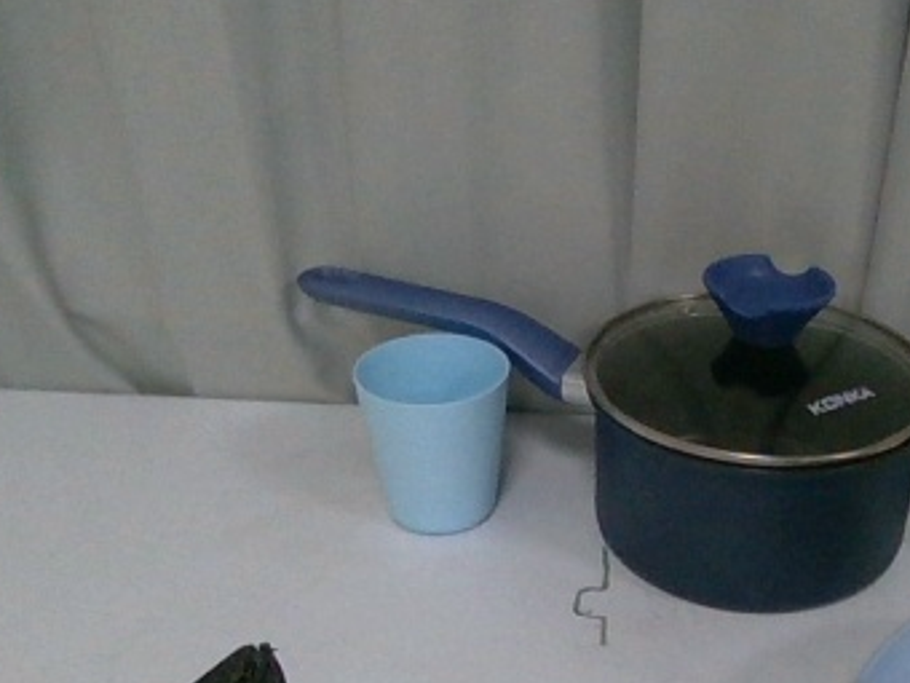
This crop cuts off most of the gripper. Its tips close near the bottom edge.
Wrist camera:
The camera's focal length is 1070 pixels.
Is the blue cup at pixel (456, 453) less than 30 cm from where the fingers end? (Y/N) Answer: N
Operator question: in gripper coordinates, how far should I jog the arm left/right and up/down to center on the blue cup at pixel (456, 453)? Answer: left by 7.9 cm and down by 20.0 cm
